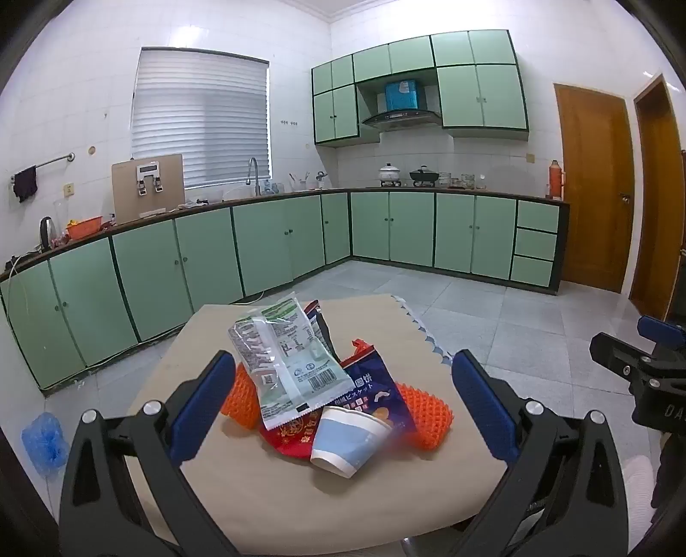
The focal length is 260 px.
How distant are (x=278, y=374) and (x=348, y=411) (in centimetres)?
10.6

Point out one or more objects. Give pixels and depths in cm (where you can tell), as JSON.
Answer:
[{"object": "top wrapper", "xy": [286, 354], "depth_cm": 34.9}, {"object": "table", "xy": [257, 506]}, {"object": "trash", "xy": [325, 386], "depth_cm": 31.7}]

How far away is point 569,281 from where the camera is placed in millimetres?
1955

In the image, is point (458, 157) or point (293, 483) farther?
point (458, 157)

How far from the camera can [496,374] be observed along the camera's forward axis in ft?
3.39

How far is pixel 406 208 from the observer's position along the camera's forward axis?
2361 millimetres

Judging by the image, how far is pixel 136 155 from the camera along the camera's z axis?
1376mm

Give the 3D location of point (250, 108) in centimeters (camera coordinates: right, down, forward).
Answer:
(-94.2, -171.9, 208.8)

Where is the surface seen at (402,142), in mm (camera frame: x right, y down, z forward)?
(648, -1591, 2663)

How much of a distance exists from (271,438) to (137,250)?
1497mm

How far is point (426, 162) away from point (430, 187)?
0.43 m

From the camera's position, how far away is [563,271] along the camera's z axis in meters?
2.00

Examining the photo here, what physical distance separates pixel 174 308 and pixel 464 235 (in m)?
2.31

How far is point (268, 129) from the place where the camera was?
2325mm

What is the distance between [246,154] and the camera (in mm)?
2204

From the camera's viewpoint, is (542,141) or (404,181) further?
(404,181)

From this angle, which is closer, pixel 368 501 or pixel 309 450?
pixel 368 501

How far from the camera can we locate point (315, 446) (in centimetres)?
24.8
